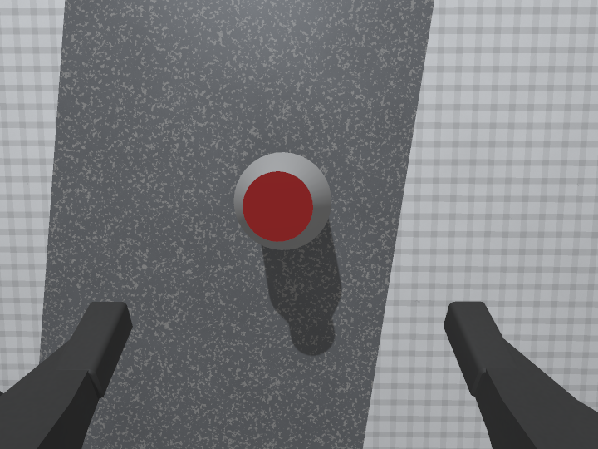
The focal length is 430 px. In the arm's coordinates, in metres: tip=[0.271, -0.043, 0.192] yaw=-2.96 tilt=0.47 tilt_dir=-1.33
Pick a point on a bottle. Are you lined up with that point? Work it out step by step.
Bottle: pixel (282, 201)
Going straight down, the gripper lands at: (297, 240)
Gap right in the picture ≈ -0.005 m
Gap up in the picture ≈ 0.020 m
Picture right, in the arm's axes = (cos(yaw), sin(yaw)) = (cos(-2.96), sin(-2.96)) = (-0.984, -0.181)
Picture up, in the arm's axes = (-sin(yaw), cos(yaw)) = (0.181, -0.984)
Move = gap right * picture right + gap up * picture up = -0.005 * (-0.984, -0.181) + 0.020 * (0.181, -0.984) = (0.009, -0.019) m
Goal = tip + move = (0.271, -0.043) + (0.009, -0.019) = (0.280, -0.062) m
Distance to move = sqrt(0.009^2 + (-0.019)^2) = 0.021 m
Lined up (within 0.02 m)? 0.021 >= 0.02, so no
